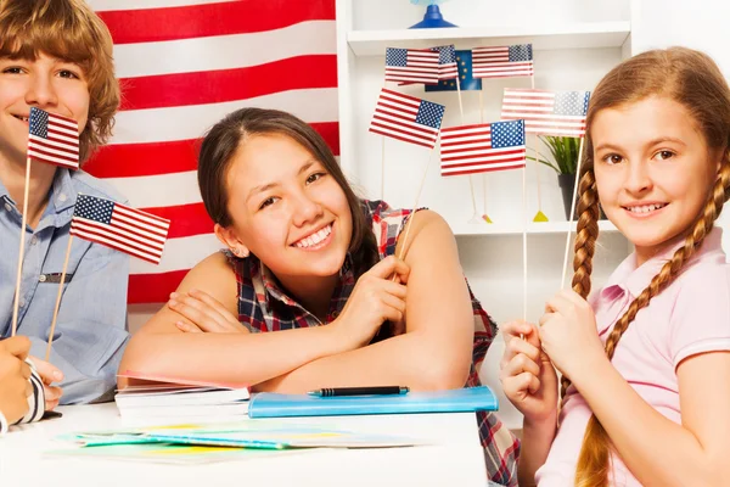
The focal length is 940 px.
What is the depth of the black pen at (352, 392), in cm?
148.4
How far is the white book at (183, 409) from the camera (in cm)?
146.4
